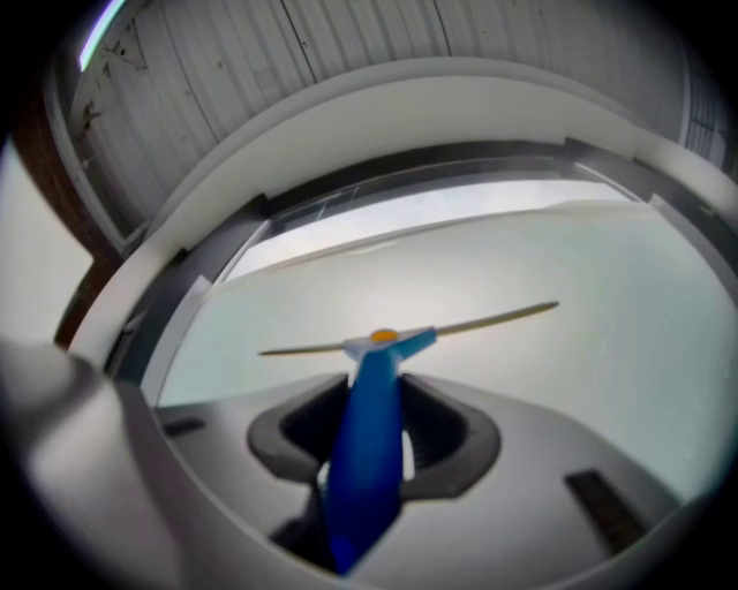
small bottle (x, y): Not in frame.
